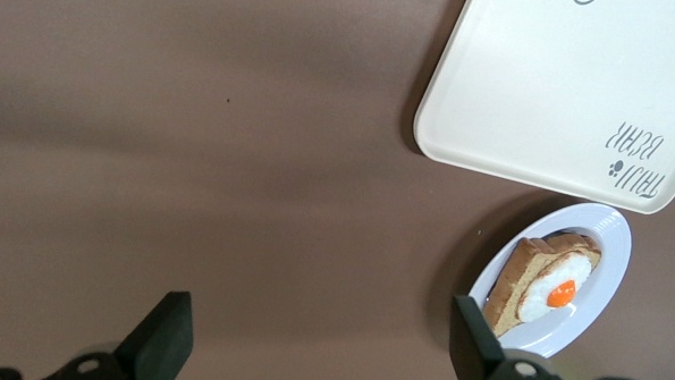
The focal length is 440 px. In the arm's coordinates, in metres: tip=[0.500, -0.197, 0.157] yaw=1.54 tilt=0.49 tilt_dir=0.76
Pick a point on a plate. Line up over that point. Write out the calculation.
Plate: at (543, 336)
Where the gripper would land: (249, 154)
Offset right in the image ≈ 0.300 m
Offset up in the image ≈ -0.277 m
Image right, in the arm's axes = (cos(yaw), sin(yaw)) = (cos(1.54), sin(1.54)) = (0.031, 1.000)
Image up, in the arm's axes = (-sin(yaw), cos(yaw)) = (-1.000, 0.031)
Move = offset right × image right + offset up × image up = 0.300 × (0.031, 1.000) + (-0.277) × (-1.000, 0.031) = (0.286, 0.291) m
Goal = tip + move = (0.500, -0.197) + (0.286, 0.291) = (0.786, 0.094) m
Distance to move = √(0.286² + 0.291²) = 0.408 m
Lined up already (within 0.02 m)? 0.408 ≥ 0.02, so no
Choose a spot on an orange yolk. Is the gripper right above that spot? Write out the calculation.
Orange yolk: at (558, 298)
Where the gripper would land: (249, 154)
Offset right in the image ≈ 0.274 m
Offset up in the image ≈ -0.189 m
Image right, in the arm's axes = (cos(yaw), sin(yaw)) = (cos(1.54), sin(1.54)) = (0.031, 1.000)
Image up, in the arm's axes = (-sin(yaw), cos(yaw)) = (-1.000, 0.031)
Move = offset right × image right + offset up × image up = 0.274 × (0.031, 1.000) + (-0.189) × (-1.000, 0.031) = (0.197, 0.268) m
Goal = tip + move = (0.500, -0.197) + (0.197, 0.268) = (0.697, 0.071) m
Distance to move = √(0.197² + 0.268²) = 0.333 m
Lined up (within 0.02 m)? 0.333 ≥ 0.02, so no
